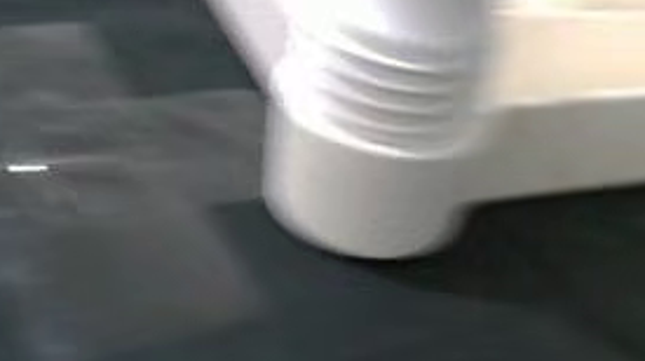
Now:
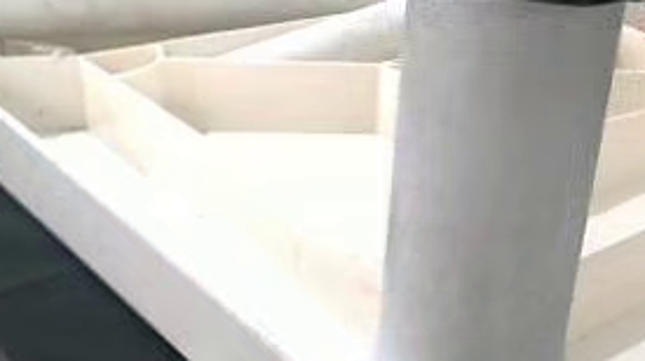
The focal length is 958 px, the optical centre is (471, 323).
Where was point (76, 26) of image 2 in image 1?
out of view
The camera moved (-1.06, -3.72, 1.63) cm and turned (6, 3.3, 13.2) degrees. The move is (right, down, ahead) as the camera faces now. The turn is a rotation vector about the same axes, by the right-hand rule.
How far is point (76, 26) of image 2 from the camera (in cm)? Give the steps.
Same point in image 1: out of view, so can't triangulate
Estimated depth ≈ 43.4 cm
